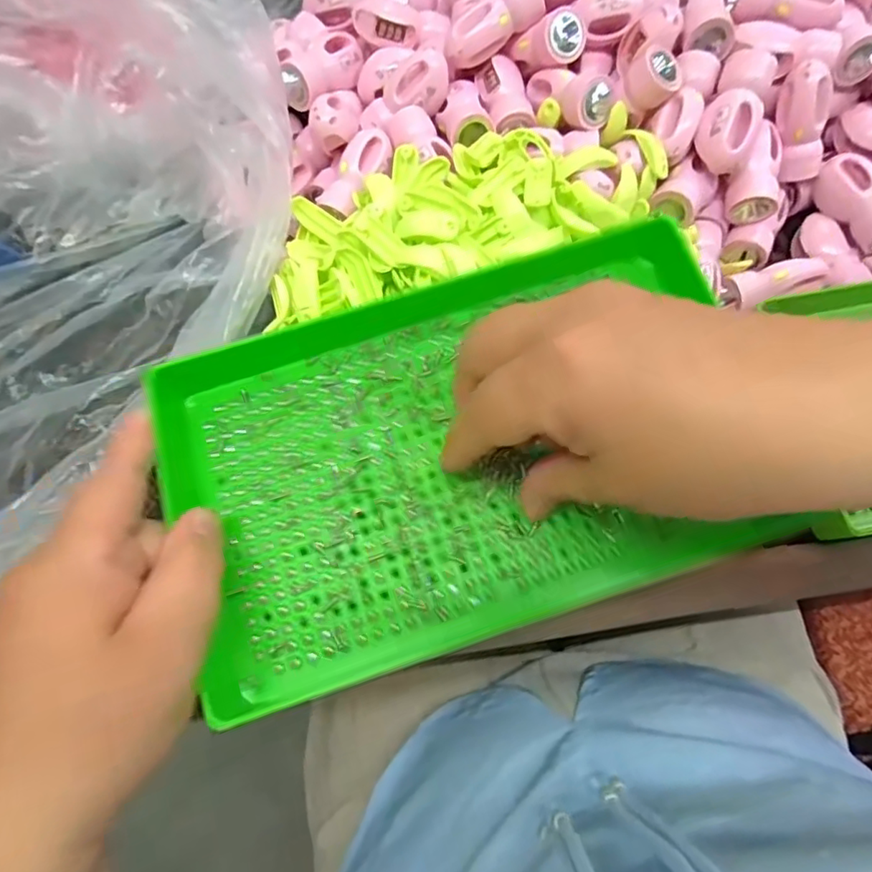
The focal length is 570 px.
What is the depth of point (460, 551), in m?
0.238
